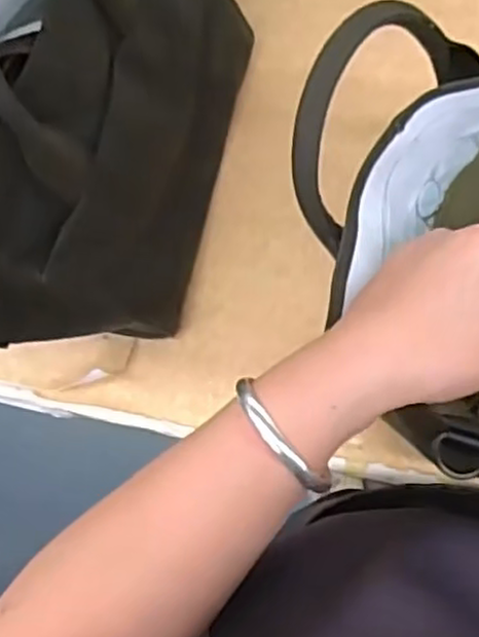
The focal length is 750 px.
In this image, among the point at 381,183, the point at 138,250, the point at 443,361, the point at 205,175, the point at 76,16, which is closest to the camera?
the point at 443,361

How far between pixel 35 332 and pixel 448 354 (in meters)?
0.255

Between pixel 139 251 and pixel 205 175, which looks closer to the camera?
pixel 139 251

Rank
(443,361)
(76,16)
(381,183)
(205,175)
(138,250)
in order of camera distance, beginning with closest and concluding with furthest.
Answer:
(443,361) < (381,183) < (76,16) < (138,250) < (205,175)

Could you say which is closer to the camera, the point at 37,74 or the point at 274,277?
the point at 37,74

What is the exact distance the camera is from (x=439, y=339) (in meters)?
0.287

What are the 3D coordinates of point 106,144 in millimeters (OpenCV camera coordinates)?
(-75, -99, 456)

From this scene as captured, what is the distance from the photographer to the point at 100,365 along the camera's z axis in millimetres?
564

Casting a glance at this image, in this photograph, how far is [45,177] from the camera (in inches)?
16.57

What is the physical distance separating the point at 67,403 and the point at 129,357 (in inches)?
2.31

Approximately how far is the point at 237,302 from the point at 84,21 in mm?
216

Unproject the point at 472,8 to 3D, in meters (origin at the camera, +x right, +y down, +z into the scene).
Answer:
(0.170, -0.223, 0.553)

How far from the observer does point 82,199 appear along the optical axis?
443 mm

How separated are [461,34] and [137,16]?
235 mm

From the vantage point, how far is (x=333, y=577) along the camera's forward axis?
313 millimetres

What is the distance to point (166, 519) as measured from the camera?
11.35 inches

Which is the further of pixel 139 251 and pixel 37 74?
pixel 139 251

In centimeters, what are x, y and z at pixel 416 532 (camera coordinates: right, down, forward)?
(8.4, 10.2, 34.1)

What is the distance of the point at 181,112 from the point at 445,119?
194 millimetres

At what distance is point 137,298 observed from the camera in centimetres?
49.7

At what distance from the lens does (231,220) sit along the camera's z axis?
0.570 m

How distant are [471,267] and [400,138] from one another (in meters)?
0.095

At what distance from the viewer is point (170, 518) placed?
28.8cm
